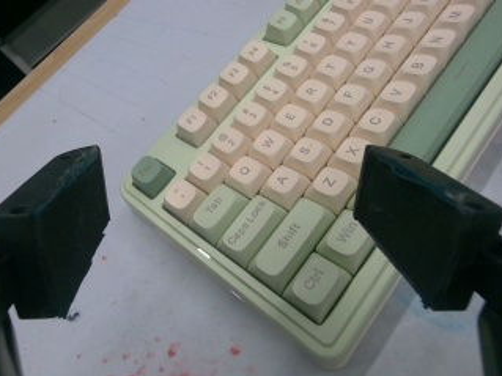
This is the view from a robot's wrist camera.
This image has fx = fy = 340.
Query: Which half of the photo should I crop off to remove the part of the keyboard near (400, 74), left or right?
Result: right
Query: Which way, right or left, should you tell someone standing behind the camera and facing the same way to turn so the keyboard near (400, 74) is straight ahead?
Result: right
